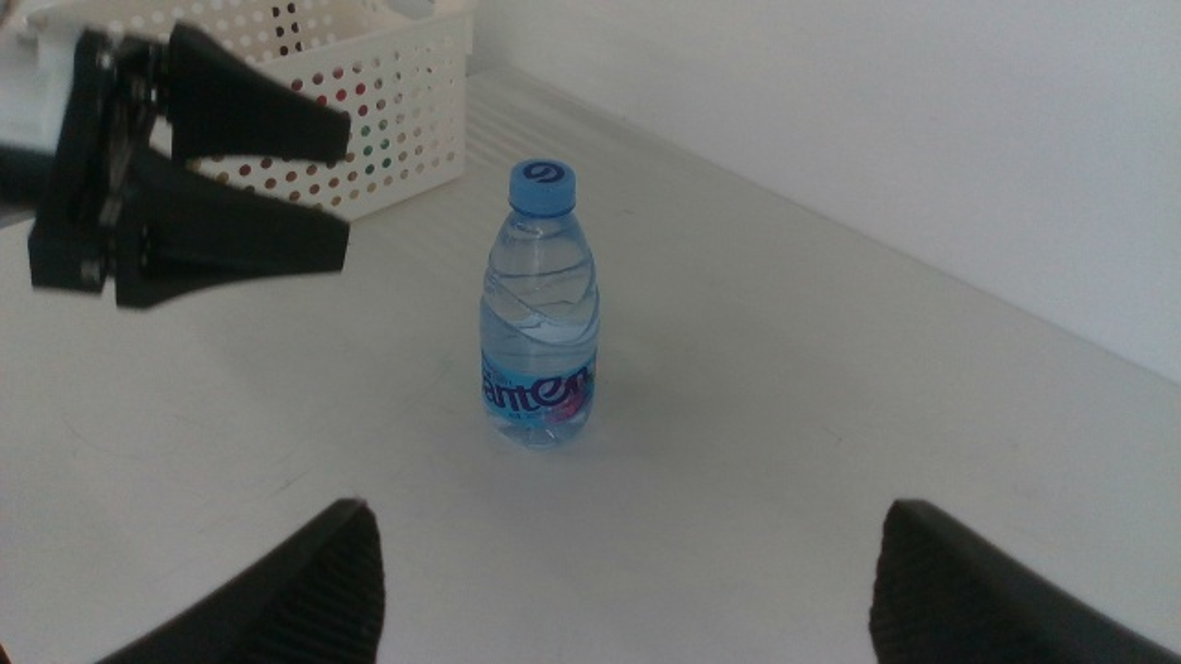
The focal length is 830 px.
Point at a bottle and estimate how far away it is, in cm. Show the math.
Position in the image: (539, 305)
Opposite edges: (482, 304), (596, 304)
Size in pixels = 596 - 482 = 114 px
Physical size ≈ 5.9 cm
Depth = focal length · physical size / size in pixels = 830 · 5.9 / 114 = 43.0 cm
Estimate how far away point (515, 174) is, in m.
0.39
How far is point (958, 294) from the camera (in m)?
0.60
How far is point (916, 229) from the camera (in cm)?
63.1
